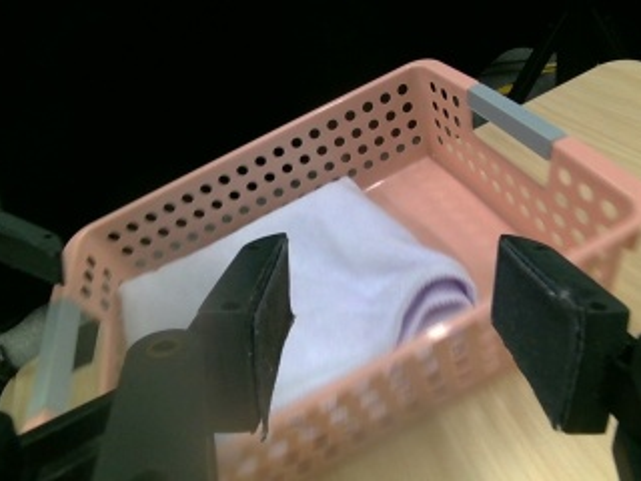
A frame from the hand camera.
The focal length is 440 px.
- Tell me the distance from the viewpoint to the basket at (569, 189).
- 0.211 metres.
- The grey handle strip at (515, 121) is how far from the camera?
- 0.235 metres.
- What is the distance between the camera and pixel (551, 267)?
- 0.083 metres.
